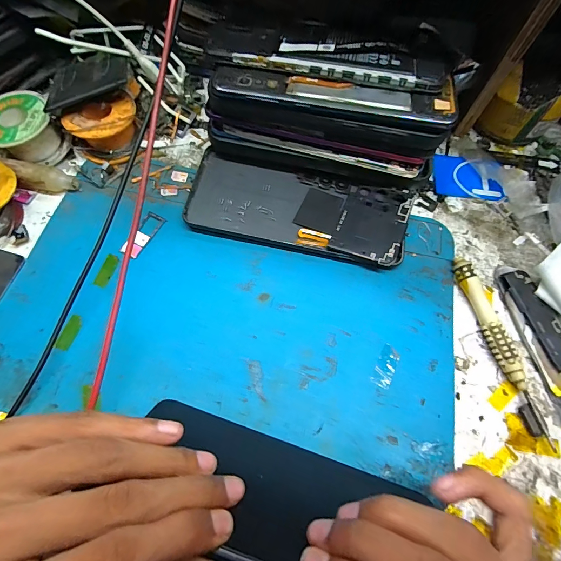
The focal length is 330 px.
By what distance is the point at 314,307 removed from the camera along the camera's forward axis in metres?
0.228

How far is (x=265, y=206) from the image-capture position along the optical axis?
254mm

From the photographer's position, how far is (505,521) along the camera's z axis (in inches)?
5.45

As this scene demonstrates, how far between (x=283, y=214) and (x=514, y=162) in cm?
21.0

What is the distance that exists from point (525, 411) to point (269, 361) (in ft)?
0.529

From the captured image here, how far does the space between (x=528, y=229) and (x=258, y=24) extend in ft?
0.838

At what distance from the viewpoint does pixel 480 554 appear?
11.3 centimetres

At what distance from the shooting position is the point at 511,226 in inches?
10.46

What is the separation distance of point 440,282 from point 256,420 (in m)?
0.160

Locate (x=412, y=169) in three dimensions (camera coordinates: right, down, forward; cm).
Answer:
(9.5, -8.0, 24.0)

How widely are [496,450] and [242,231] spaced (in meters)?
0.214

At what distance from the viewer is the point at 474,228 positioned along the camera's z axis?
26.4 centimetres

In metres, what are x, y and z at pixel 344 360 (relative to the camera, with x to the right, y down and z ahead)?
(0.042, 0.052, 0.216)

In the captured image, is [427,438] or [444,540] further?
[427,438]

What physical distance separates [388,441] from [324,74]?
23.1 centimetres

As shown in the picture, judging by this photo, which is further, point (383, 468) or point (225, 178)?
point (225, 178)

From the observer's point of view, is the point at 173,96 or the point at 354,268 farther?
the point at 173,96

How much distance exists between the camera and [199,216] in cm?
24.4

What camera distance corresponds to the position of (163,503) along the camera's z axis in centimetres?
11.8

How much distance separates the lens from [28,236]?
241 millimetres

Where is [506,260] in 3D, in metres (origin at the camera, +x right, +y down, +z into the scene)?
(0.172, -0.015, 0.253)

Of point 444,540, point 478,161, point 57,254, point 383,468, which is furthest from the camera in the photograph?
point 478,161

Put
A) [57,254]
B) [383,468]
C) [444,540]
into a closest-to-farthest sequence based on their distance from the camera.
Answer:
[444,540], [383,468], [57,254]
